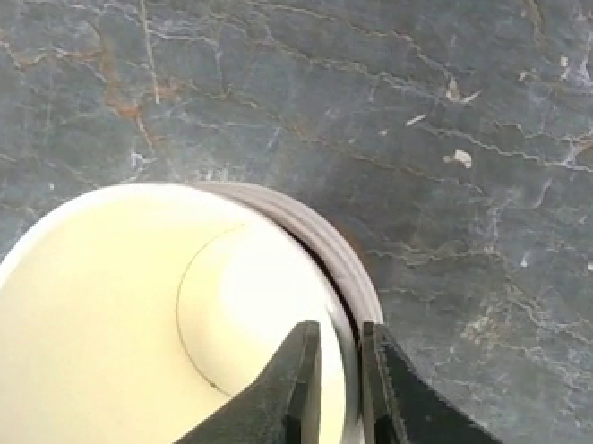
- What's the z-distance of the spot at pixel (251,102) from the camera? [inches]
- Approx. 11.0 in.
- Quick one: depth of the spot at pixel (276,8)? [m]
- Approx. 0.275 m.
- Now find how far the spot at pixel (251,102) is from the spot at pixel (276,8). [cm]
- Approx. 3.8 cm.
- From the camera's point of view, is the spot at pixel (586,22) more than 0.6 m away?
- No.
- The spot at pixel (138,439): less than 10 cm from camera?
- No.
